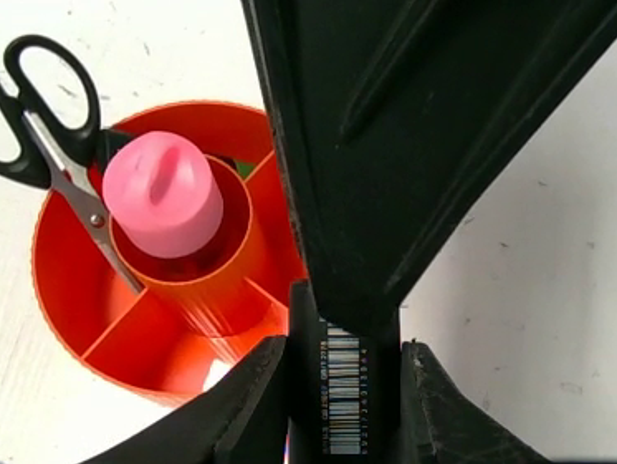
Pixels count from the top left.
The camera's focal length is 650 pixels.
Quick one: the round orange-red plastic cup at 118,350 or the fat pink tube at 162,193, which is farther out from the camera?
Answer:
The round orange-red plastic cup is more distant.
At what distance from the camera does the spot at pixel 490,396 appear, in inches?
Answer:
Its depth is about 14.3 in.
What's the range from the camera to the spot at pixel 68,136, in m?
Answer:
It's about 0.315 m away.
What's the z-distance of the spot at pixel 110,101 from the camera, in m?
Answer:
That's 0.455 m.
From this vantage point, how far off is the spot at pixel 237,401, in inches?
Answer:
I'd say 4.1 in.
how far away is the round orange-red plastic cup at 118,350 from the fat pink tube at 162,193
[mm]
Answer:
94 mm or so.
